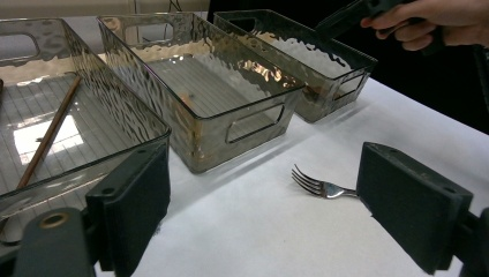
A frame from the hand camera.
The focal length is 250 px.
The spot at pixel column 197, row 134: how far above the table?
About 0.057 meters

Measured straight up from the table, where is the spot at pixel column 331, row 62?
About 0.039 meters

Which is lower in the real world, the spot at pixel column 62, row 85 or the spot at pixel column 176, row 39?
The spot at pixel column 62, row 85

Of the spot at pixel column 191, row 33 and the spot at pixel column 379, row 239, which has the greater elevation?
The spot at pixel column 191, row 33

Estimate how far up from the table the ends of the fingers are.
About 0.133 meters

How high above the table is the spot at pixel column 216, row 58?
About 0.029 meters

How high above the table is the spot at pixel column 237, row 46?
About 0.068 meters

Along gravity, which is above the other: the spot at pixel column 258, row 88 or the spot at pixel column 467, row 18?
The spot at pixel column 467, row 18

